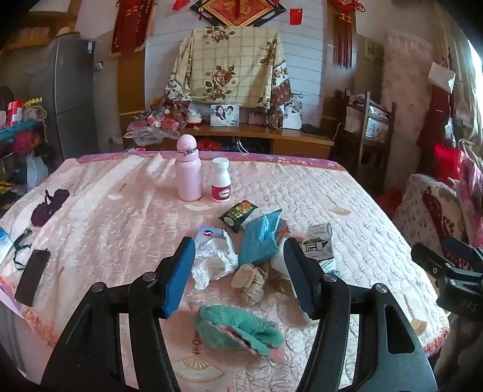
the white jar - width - 4.7cm.
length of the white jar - 11.1cm.
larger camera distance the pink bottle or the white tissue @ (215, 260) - The pink bottle.
